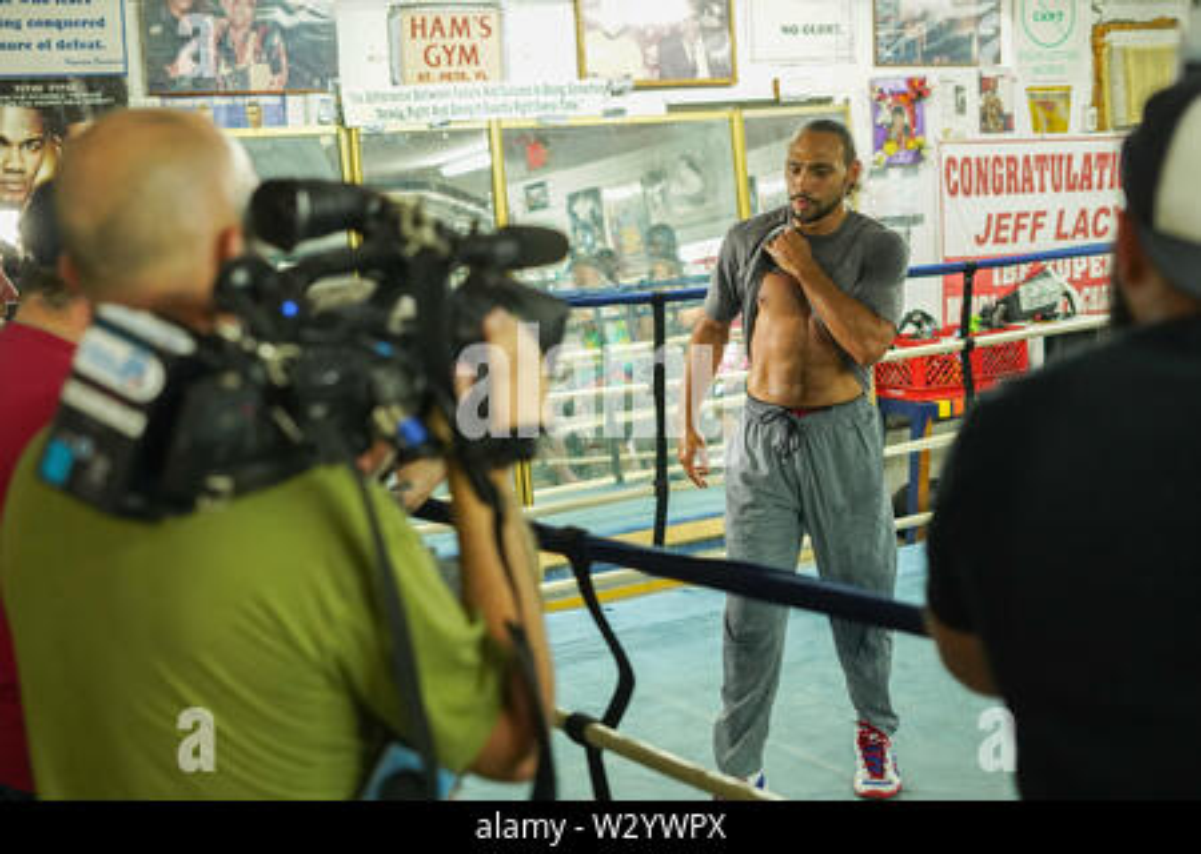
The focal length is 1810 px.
* **farther from viewpoint the gray sweatpants seen at (x=772, y=532) vs the camera strap seen at (x=401, y=671):** the gray sweatpants
* **camera depth of the video camera seen at (x=297, y=358):** 1.9 m
* **depth reading for point (x=988, y=503):** 1.9 m
* **depth reading for point (x=503, y=305):** 2.1 m
* **point (x=129, y=409) distance to camera:** 1.9 m
* **camera depth of point (x=1090, y=689):** 1.9 m
